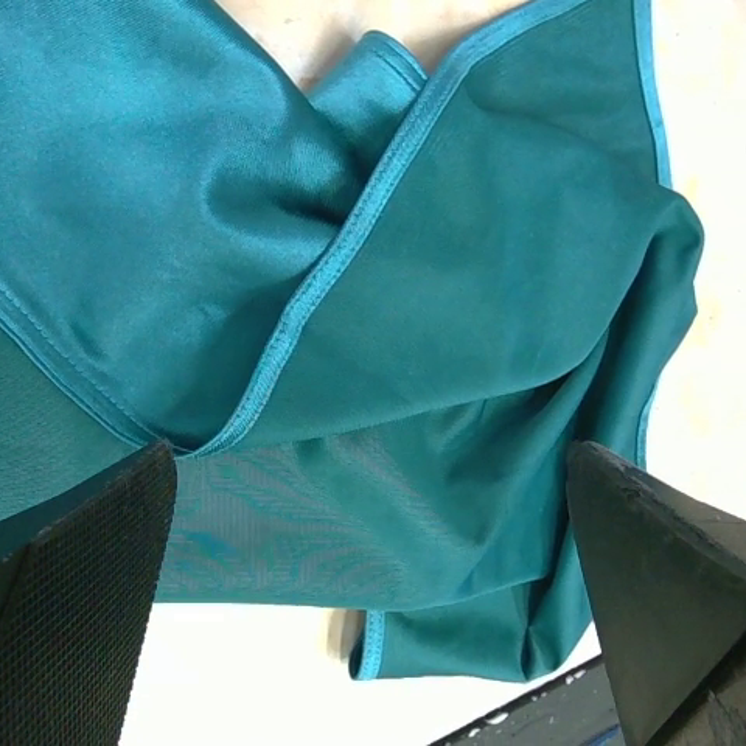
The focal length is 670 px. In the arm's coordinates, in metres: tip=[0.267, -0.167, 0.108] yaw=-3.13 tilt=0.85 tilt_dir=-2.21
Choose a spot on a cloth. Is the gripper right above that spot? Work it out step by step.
Cloth: at (339, 283)
Spot straight below the gripper: (256, 399)
Error right in the image ≈ 0.032 m
Error up in the image ≈ 0.032 m
Image right, in the arm's axes = (cos(yaw), sin(yaw)) = (cos(-3.13), sin(-3.13)) = (-1.000, -0.012)
Image up, in the arm's axes = (-sin(yaw), cos(yaw)) = (0.012, -1.000)
Move = error right × image right + error up × image up = 0.032 × (-1.000, -0.012) + 0.032 × (0.012, -1.000) = (-0.032, -0.032) m
New position = tip + move = (0.267, -0.167) + (-0.032, -0.032) = (0.235, -0.199) m
Length of the move = √((-0.032)² + (-0.032)²) = 0.045 m
Lined up (within 0.02 m)? 0.045 ≥ 0.02, so no
